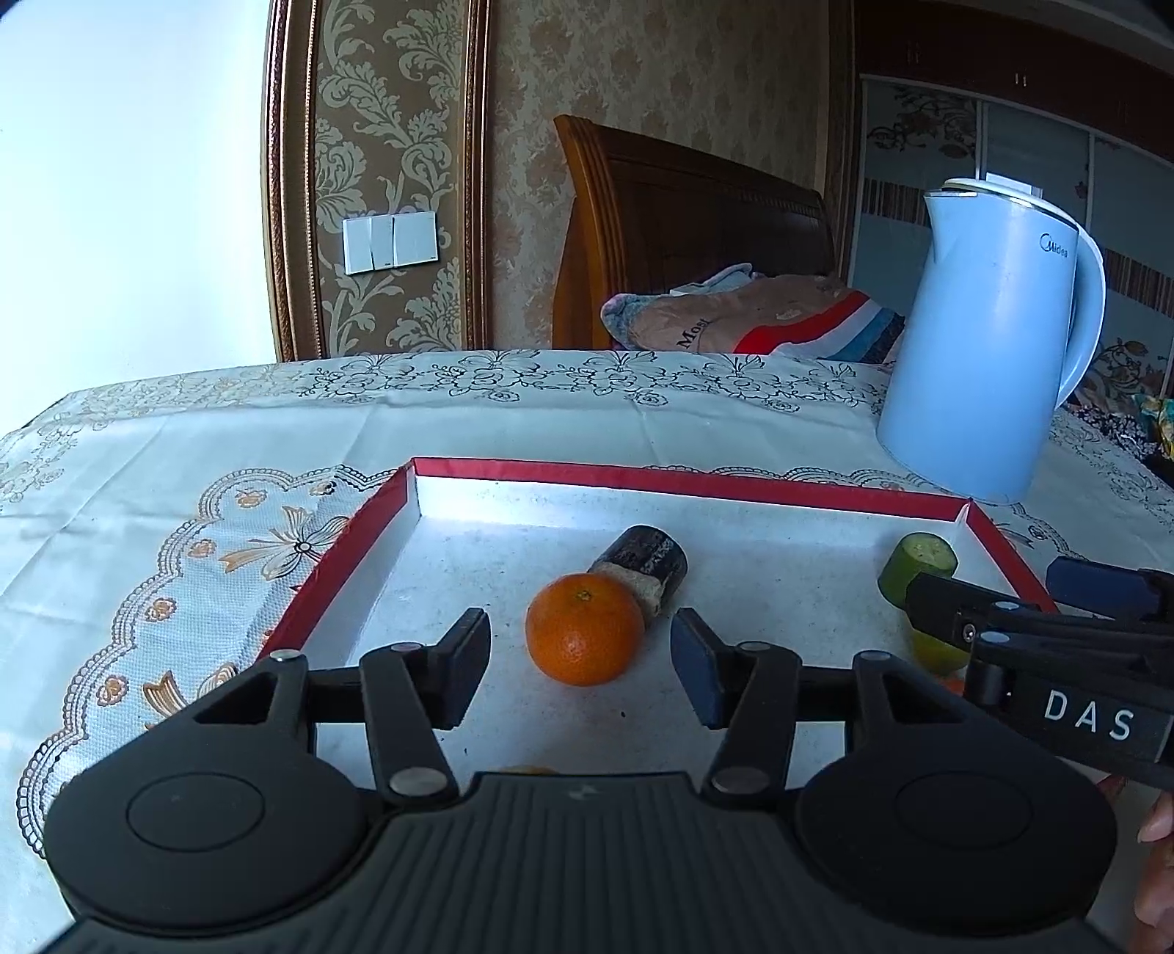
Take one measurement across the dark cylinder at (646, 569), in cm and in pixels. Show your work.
Real size ≈ 3.2 cm
Endpoints: (614, 541), (674, 593)
Apparent size = sqrt((674 - 614)^2 + (593 - 541)^2) = 79 px
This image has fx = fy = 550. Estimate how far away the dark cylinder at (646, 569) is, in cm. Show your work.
Distance = focal length * real size / apparent size = 550 * 3.2 / 79 = 22.3 cm
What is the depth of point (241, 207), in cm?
60.0
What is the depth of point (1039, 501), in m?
0.34
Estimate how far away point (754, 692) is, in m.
0.08
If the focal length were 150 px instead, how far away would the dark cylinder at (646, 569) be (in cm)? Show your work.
Distance = focal length * real size / apparent size = 150 * 3.2 / 79 = 6.1 cm
